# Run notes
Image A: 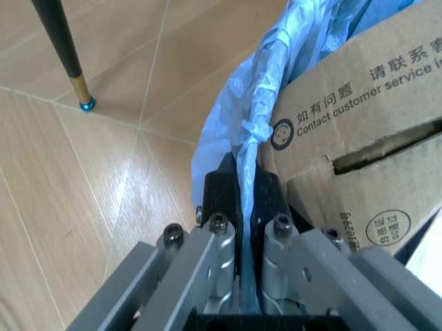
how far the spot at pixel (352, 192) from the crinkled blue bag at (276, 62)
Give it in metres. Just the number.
0.065
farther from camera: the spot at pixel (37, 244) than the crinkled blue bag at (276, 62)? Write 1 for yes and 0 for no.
1
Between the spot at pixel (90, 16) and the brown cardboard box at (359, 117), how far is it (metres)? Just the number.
0.664
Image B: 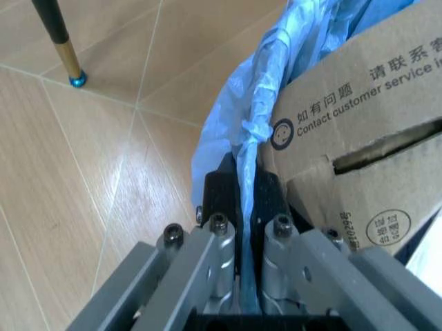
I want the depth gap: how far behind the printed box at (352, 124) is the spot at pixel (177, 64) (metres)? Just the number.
0.390
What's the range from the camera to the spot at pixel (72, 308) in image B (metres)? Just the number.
0.399
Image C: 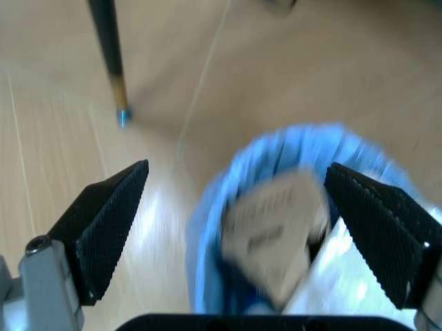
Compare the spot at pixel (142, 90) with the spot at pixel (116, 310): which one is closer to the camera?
spot at pixel (116, 310)
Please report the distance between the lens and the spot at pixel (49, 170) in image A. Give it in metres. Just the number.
0.487
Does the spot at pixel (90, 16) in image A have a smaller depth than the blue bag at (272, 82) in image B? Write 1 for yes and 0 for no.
0
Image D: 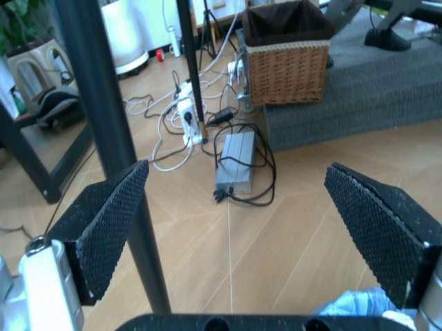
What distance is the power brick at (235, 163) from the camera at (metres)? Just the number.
0.881
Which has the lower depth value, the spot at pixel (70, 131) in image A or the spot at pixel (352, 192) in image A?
spot at pixel (352, 192) in image A
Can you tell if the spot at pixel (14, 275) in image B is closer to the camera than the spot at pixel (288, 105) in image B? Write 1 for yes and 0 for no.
0
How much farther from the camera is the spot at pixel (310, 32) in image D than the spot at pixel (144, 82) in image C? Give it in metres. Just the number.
0.314
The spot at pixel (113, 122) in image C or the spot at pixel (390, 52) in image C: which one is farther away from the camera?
spot at pixel (390, 52) in image C
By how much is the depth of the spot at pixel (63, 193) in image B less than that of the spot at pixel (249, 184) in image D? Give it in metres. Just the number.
0.391
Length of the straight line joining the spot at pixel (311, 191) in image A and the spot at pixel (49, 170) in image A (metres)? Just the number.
0.556
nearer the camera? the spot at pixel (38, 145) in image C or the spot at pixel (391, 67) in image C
spot at pixel (38, 145) in image C
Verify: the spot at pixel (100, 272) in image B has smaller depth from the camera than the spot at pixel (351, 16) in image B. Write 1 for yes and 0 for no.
0
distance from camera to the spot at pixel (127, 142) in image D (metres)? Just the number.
0.294
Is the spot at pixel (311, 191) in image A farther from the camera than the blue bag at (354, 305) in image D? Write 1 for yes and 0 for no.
0
